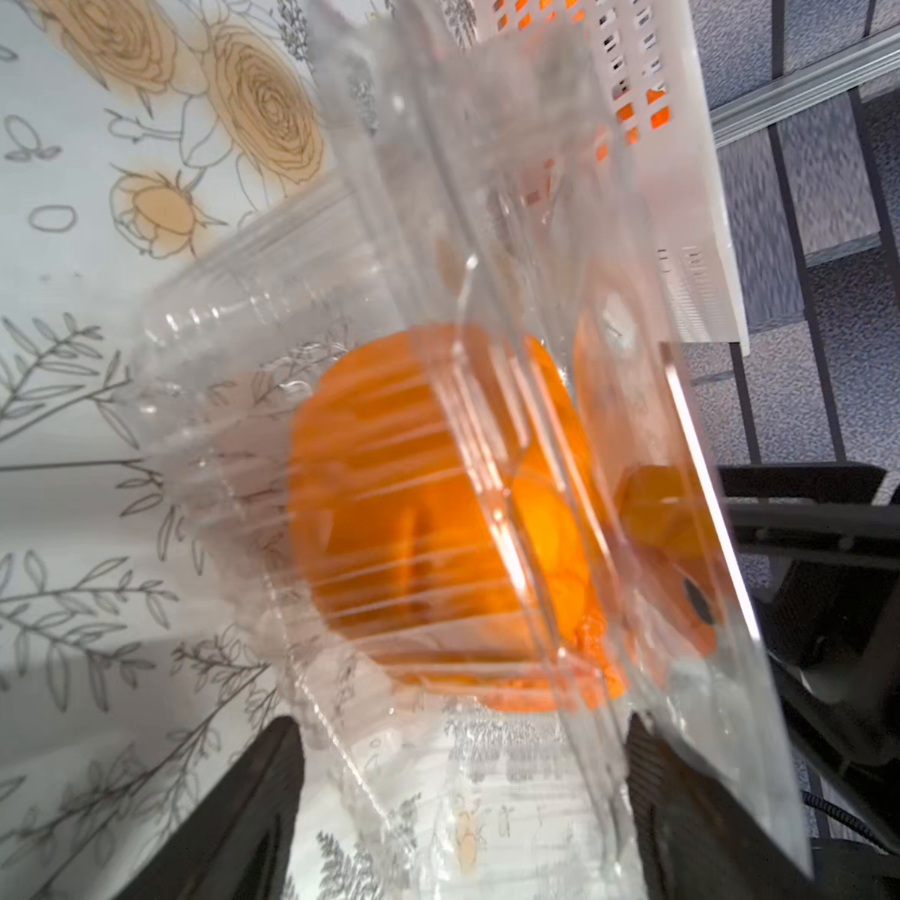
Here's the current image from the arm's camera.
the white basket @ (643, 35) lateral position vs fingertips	2.8 in right
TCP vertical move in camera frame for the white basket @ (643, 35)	Up
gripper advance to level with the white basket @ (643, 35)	7.1 in
